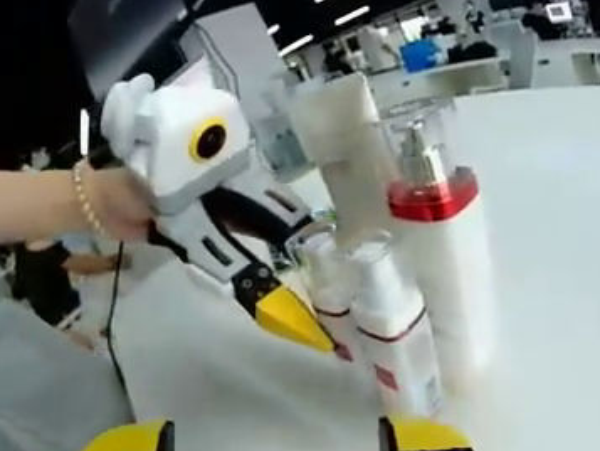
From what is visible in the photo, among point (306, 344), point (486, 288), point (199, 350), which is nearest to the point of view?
point (486, 288)

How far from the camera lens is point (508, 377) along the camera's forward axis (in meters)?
0.181

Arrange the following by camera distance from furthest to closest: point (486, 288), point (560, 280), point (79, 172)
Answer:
point (79, 172)
point (560, 280)
point (486, 288)

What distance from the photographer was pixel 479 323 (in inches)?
6.64

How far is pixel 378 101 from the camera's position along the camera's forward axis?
2835mm

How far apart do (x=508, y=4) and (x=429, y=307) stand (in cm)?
567.8

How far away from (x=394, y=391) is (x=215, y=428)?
15.6cm

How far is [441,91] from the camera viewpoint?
8.015 feet

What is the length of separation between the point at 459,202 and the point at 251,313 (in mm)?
127

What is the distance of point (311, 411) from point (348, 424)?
0.107 ft

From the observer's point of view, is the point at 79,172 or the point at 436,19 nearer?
the point at 79,172

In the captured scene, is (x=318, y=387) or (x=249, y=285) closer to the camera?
(x=249, y=285)

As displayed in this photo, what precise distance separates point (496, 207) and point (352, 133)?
274mm

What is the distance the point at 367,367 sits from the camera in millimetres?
181

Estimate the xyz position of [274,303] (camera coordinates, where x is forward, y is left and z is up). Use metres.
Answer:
(0.196, 0.014, -0.044)

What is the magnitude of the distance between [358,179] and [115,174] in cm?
19.0

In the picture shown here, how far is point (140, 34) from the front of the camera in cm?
69.2

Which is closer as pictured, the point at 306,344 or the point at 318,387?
the point at 306,344

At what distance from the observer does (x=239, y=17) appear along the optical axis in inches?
166.77

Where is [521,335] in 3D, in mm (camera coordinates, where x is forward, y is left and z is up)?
(204, -156, -71)

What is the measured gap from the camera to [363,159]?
7.24 inches

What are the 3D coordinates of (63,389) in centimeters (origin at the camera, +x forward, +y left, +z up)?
(28.2, 24.7, -16.5)

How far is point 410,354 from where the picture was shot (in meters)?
0.153
